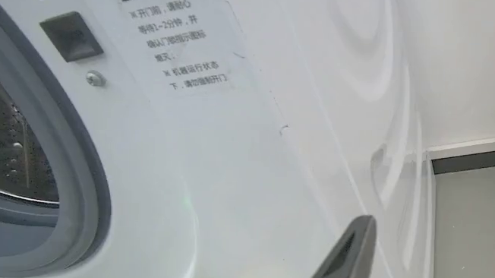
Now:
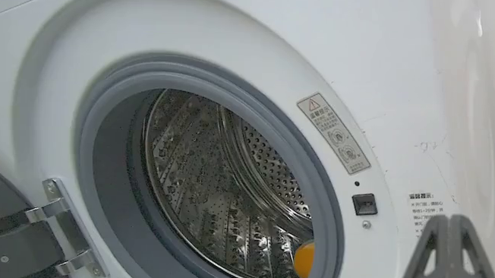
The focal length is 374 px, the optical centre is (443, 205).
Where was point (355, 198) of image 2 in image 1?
[49, 27]
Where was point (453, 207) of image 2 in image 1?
[215, 9]
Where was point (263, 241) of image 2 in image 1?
hidden
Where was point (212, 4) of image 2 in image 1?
out of view
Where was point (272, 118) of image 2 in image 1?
out of view
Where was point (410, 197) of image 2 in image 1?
out of view
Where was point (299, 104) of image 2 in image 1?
out of view
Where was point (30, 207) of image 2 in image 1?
out of view
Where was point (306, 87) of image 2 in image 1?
out of view
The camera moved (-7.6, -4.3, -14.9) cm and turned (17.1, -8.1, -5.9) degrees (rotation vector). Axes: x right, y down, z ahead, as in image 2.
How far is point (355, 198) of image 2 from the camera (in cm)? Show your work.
In image 1: (49, 27)
Lens distortion: too large to triangulate
Depth by eye ≈ 37.3 cm
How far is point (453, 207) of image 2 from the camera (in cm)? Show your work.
In image 1: (215, 9)
Lens distortion: too large to triangulate
Depth by eye ≈ 33.8 cm
